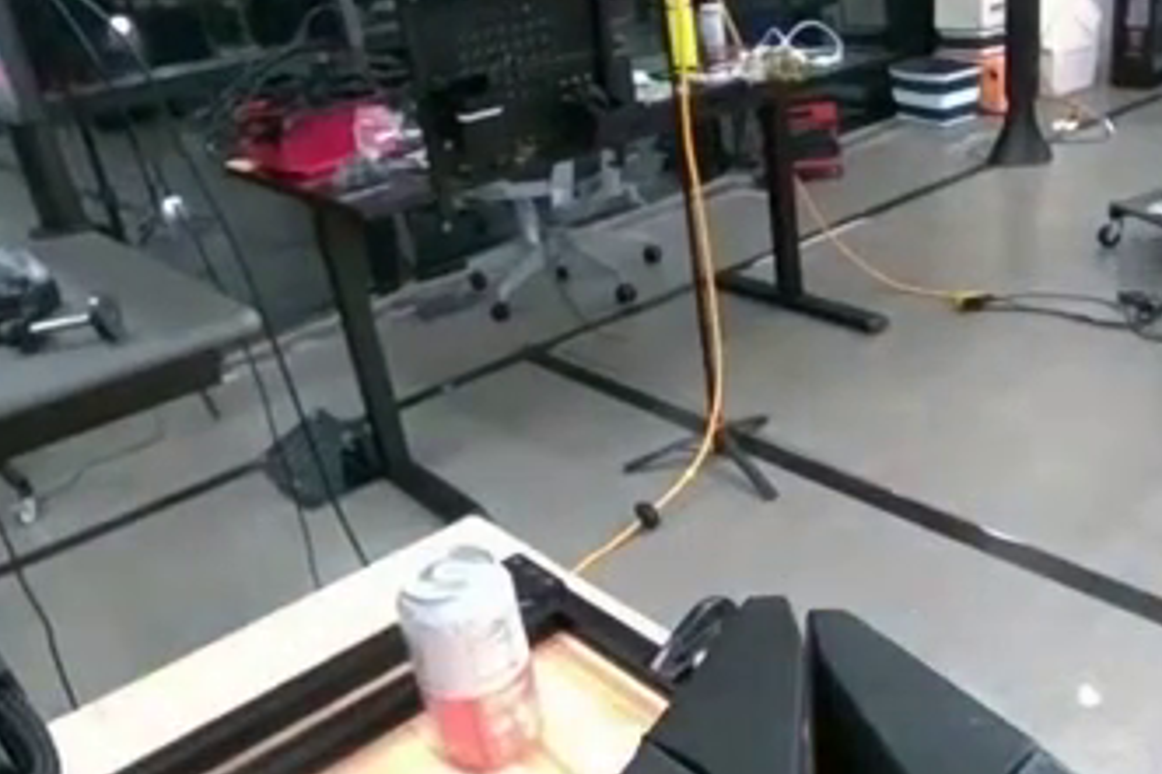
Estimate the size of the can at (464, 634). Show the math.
Actual size ≈ 12.7 cm
Edge pixels: (443, 560), (502, 765)
Size in pixels = √((502 − 443)² + (765 − 560)²) = 213 px
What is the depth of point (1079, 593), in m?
2.167
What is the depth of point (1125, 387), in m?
2.906
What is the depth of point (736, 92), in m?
2.885
